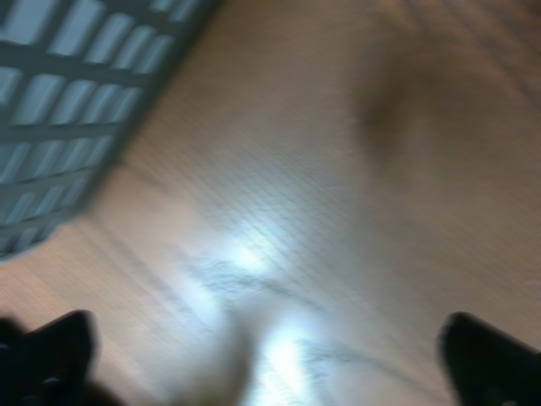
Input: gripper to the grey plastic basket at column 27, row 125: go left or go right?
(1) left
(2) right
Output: 1
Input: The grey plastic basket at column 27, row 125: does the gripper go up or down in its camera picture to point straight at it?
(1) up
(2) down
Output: 1
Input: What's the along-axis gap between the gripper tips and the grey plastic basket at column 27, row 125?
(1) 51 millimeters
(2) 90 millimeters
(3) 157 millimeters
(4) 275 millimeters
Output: 2
